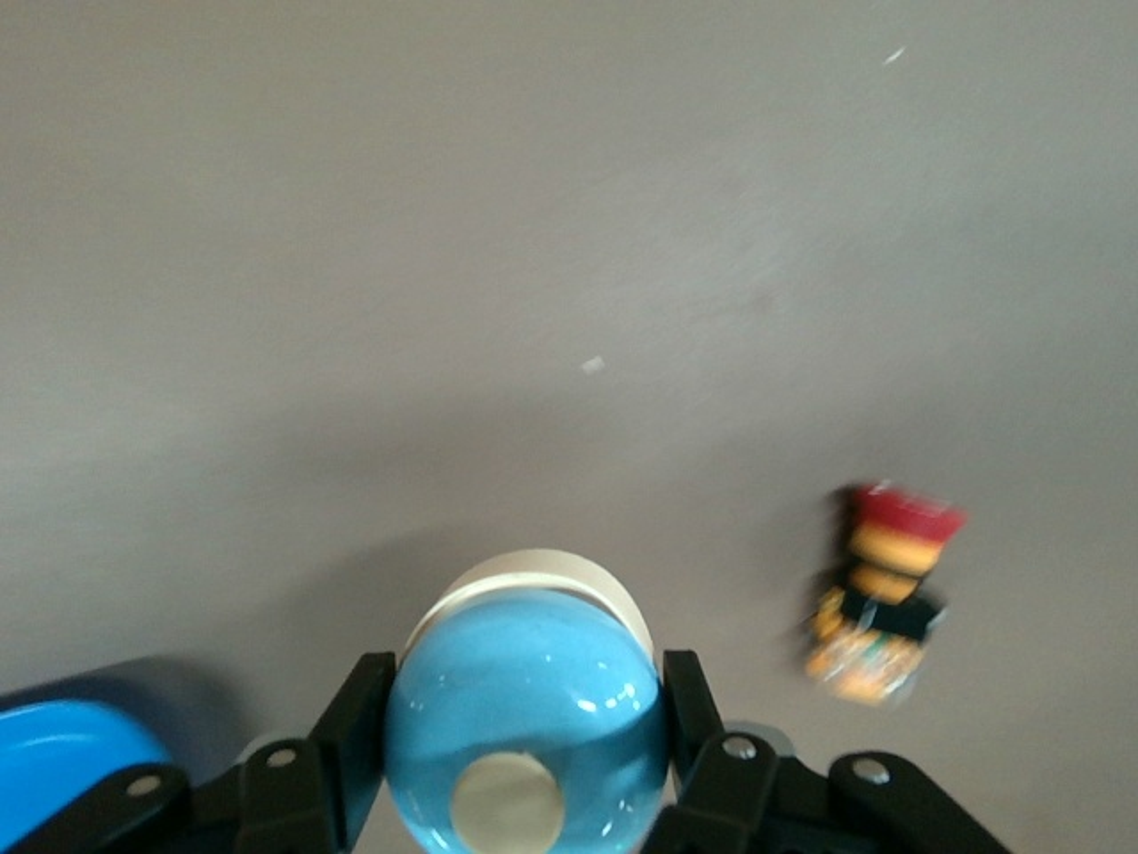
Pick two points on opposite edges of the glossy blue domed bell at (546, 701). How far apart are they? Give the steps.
Real size ≈ 5.3 cm
Endpoints: (388, 701), (664, 701)
Size in pixels = 664 - 388 = 276 px
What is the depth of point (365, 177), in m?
0.26
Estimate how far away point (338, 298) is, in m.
0.26
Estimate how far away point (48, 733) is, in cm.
23.8
